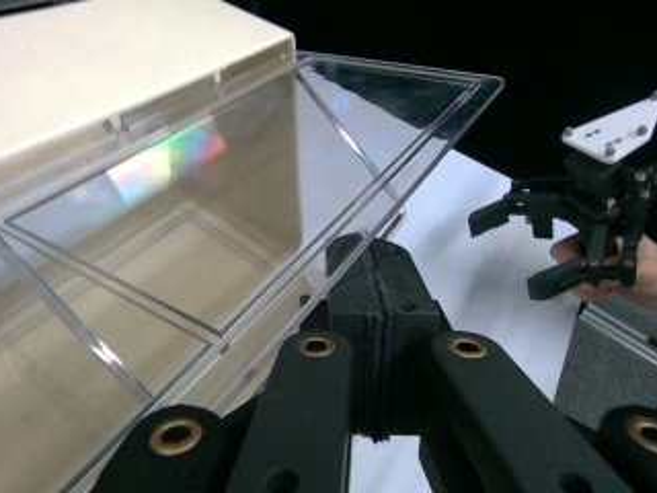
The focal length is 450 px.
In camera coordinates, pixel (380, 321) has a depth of eighty-two millimetres.
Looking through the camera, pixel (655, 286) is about three hundred eighty millimetres away.
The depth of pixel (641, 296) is three hundred ninety-nine millimetres.
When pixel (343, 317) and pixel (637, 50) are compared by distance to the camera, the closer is pixel (343, 317).
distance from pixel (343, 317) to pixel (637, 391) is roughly one thousand five hundred eight millimetres
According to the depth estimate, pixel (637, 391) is one thousand two hundred fifty-two millimetres from the camera.
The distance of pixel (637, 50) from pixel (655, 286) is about five hundred forty-four millimetres.
